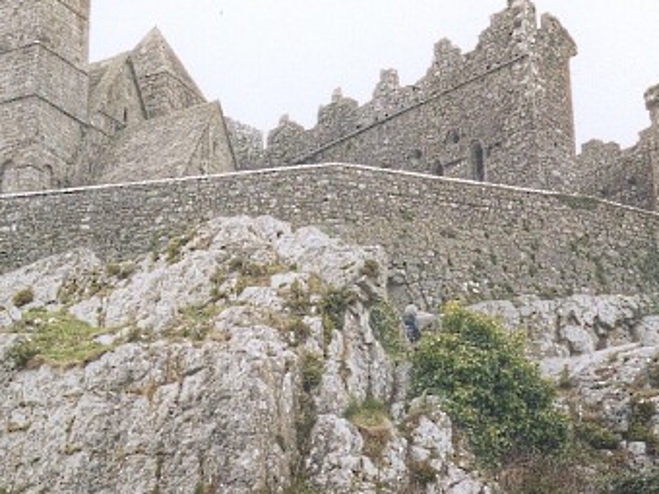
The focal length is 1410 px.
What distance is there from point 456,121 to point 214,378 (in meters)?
21.8

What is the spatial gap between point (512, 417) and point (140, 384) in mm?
7785

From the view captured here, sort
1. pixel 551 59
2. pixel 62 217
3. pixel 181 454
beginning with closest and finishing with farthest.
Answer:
1. pixel 181 454
2. pixel 62 217
3. pixel 551 59

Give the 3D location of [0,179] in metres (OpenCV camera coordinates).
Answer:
(-9.81, -2.03, 41.93)

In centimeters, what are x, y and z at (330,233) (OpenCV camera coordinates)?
(2, -35, 3600)

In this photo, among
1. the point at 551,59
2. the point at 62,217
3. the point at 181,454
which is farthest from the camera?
the point at 551,59

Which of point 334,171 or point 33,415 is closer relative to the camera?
point 33,415

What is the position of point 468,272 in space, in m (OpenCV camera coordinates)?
(3.65, 0.66, 37.15)

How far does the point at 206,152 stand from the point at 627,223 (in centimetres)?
1287

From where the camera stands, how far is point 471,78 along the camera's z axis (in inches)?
1825

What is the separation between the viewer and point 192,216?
35954mm

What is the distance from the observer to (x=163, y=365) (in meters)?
27.7

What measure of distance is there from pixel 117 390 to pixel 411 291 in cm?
1061

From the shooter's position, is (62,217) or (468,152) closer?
(62,217)

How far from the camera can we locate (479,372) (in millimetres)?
29828

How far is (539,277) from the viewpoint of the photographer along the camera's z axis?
38112 millimetres

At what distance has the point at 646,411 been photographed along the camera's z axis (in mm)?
31572

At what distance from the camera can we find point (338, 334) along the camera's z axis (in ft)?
98.5

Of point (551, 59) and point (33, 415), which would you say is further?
point (551, 59)

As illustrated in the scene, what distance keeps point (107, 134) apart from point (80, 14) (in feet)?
12.9

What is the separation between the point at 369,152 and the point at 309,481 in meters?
24.6

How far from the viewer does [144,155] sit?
43.4 metres

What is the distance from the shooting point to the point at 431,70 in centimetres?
4813
